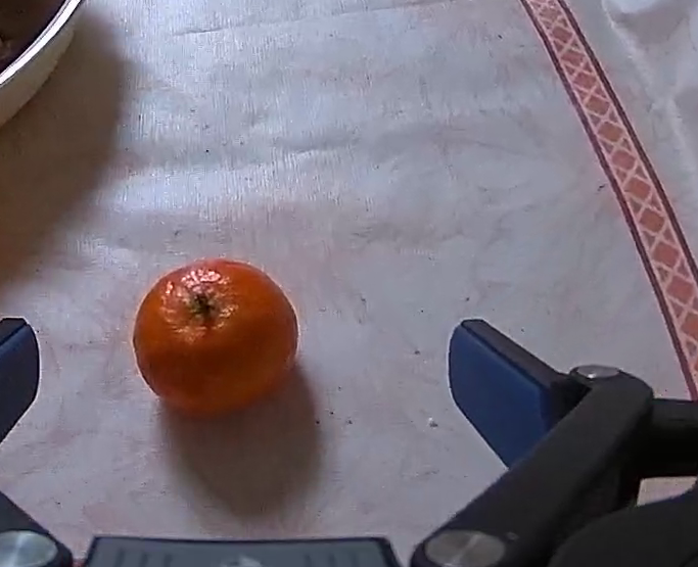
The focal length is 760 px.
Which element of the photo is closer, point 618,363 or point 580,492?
point 580,492

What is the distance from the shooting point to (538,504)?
0.07m

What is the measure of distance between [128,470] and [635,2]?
24.1cm

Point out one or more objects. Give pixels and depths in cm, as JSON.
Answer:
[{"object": "mandarin", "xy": [218, 335], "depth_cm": 17.1}]

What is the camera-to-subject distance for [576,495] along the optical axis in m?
0.07

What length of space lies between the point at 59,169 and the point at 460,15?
0.514 ft

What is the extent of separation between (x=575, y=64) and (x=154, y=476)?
0.20 metres

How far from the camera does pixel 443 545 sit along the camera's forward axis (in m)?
0.06

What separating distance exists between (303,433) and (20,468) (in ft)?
0.24

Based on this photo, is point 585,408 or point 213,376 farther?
point 213,376

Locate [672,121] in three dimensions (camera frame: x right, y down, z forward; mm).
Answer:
(113, -51, 241)

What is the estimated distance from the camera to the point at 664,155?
236 mm

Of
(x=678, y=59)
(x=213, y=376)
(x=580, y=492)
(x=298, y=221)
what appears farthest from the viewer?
(x=678, y=59)

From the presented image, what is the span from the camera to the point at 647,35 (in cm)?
25.9

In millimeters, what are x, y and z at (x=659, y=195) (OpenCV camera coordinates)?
(99, -24, 227)

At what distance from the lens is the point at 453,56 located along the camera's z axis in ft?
0.85

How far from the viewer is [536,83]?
25.3cm

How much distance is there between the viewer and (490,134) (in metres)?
0.24
